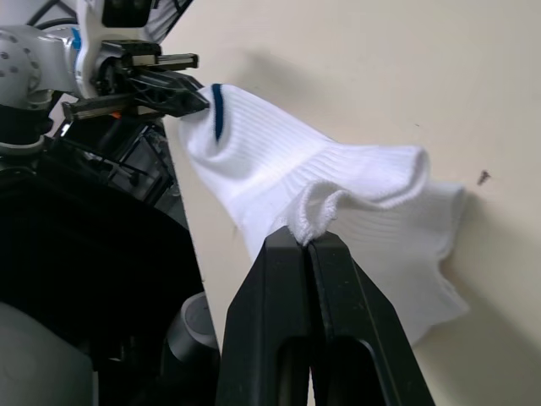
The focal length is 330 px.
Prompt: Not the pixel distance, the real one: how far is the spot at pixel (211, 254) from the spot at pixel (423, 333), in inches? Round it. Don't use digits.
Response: six inches

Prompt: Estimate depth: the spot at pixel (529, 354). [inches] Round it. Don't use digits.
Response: four inches

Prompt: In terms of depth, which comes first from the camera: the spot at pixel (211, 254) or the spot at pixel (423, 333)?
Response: the spot at pixel (423, 333)

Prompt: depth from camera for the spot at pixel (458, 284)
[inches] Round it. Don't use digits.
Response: five inches

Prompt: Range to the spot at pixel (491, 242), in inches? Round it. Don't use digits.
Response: five inches

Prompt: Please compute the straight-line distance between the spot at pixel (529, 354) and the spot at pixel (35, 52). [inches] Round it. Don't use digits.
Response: fifteen inches

